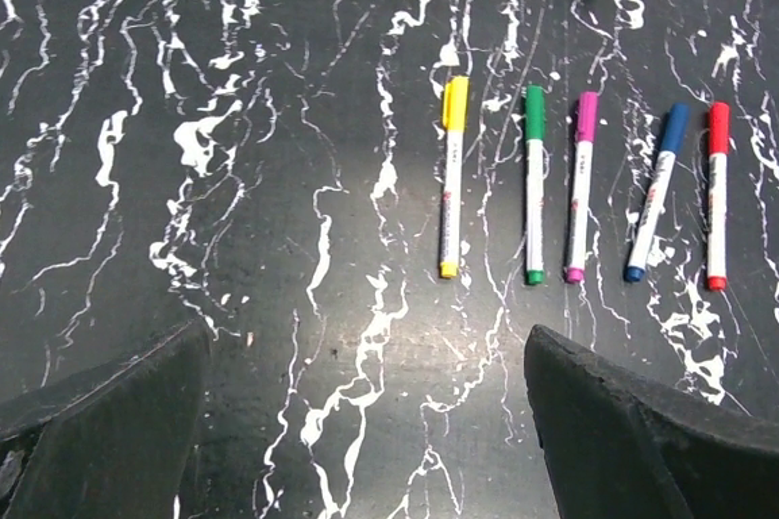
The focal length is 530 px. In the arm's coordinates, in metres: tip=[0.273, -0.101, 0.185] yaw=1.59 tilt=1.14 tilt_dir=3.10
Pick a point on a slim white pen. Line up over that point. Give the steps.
Slim white pen: pixel (457, 88)
Going straight down, the gripper lands at: (331, 376)
Gap right in the picture ≈ 0.081 m
Gap up in the picture ≈ 0.192 m
Picture right, in the arm's axes = (cos(yaw), sin(yaw)) = (cos(1.59), sin(1.59)) = (-0.019, 1.000)
Picture up, in the arm's axes = (-sin(yaw), cos(yaw)) = (-1.000, -0.019)
Move = gap right · picture right + gap up · picture up = 0.081 · (-0.019, 1.000) + 0.192 · (-1.000, -0.019) = (-0.194, 0.077) m
Target = tip + move = (0.273, -0.101) + (-0.194, 0.077) = (0.079, -0.024) m
Length of the move = √((-0.194)² + 0.077²) = 0.209 m
Lined up before moving (within 0.02 m)? 0.209 ≥ 0.02, so no
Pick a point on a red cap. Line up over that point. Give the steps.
Red cap: pixel (721, 110)
Going straight down, the gripper lands at: (331, 376)
Gap right in the picture ≈ 0.281 m
Gap up in the picture ≈ 0.193 m
Picture right, in the arm's axes = (cos(yaw), sin(yaw)) = (cos(1.59), sin(1.59)) = (-0.019, 1.000)
Picture up, in the arm's axes = (-sin(yaw), cos(yaw)) = (-1.000, -0.019)
Move = gap right · picture right + gap up · picture up = 0.281 · (-0.019, 1.000) + 0.193 · (-1.000, -0.019) = (-0.198, 0.277) m
Target = tip + move = (0.273, -0.101) + (-0.198, 0.277) = (0.075, 0.176) m
Length of the move = √((-0.198)² + 0.277²) = 0.340 m
Lined up before moving (within 0.02 m)? 0.340 ≥ 0.02, so no
